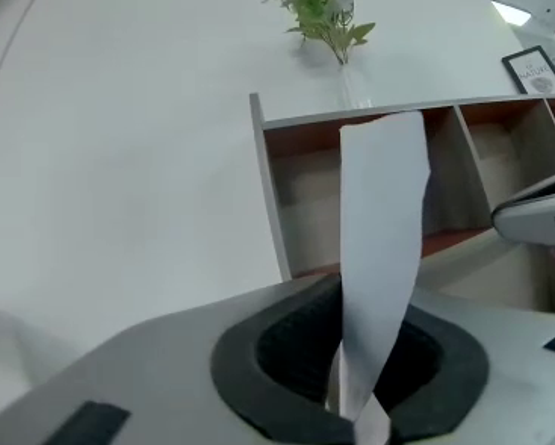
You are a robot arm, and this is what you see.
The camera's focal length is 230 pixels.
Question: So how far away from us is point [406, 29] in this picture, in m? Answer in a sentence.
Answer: The camera sees point [406, 29] at a depth of 0.417m.

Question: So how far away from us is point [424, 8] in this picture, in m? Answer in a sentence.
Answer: The camera sees point [424, 8] at a depth of 0.415m.

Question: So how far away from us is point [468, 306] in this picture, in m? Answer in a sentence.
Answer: The camera sees point [468, 306] at a depth of 0.066m.

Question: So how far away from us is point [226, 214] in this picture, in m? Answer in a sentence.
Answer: The camera sees point [226, 214] at a depth of 0.433m.

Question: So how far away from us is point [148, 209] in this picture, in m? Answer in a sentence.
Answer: The camera sees point [148, 209] at a depth of 0.444m.

